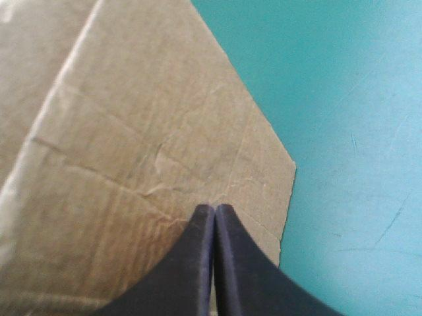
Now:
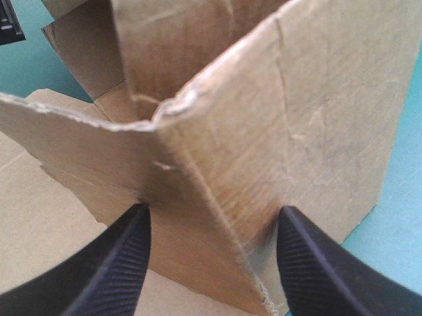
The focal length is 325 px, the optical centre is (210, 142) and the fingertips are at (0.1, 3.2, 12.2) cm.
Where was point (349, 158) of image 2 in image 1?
[232, 161]
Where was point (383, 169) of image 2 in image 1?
[276, 143]
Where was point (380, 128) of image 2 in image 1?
[241, 122]
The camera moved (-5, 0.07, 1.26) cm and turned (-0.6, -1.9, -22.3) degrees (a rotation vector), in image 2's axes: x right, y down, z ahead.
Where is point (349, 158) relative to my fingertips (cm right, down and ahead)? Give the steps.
Match in image 1: (232, 161)
Lens distortion: small
Without the rotation = (232, 161) rotated by (0.6, 1.9, 22.3) degrees = (234, 167)
Disparity in x = 234 - 349 = -115 px
Pixels from centre = 234 - 210 = 24 px
Depth = (focal length * move right - pixels from centre * move ahead) / disparity = (325 * (-5) - 24 * 1.26) / (-115) = (-1625 - 30.24) / (-115) = -1655.24 / (-115) = 14.4 cm
Right of the camera = (x - centre x) * depth / focal length = (349 - 210) * 14.4 / 325 = 6.2 cm
Down from the camera = (y - centre y) * depth / focal length = (158 - 142) * 14.4 / 325 = 0.7 cm
From the fingertips = (right, down, depth) - fingertips = (6.2, 0.7, 14.4) - (0.1, 3.2, 12.2) = (6.1, -2.5, 2.2) cm
Between the fingers? no
